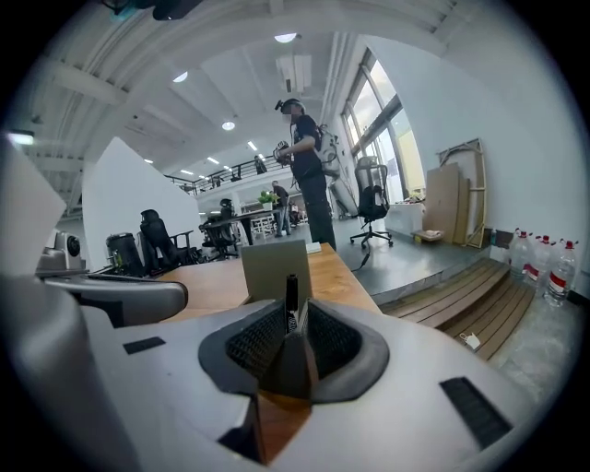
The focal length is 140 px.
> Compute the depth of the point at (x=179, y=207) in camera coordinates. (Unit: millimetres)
3808 millimetres
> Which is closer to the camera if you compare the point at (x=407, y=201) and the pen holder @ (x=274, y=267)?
the pen holder @ (x=274, y=267)
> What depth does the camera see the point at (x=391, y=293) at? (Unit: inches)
33.7 inches
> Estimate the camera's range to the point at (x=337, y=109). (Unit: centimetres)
419.3 centimetres
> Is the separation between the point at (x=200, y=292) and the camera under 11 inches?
no
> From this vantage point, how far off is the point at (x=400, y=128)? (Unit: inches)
85.4 inches
